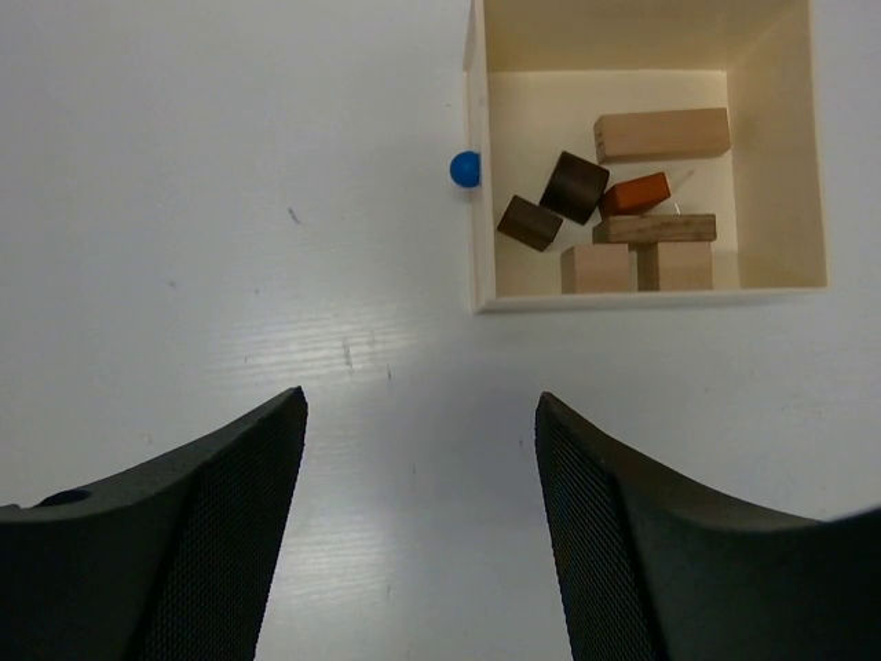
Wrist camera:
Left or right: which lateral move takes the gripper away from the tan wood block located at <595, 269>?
Left
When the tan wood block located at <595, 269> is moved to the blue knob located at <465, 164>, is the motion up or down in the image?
Up
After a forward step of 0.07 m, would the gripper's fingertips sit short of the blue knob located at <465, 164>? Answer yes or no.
Yes
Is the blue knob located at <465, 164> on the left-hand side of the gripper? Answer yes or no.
No
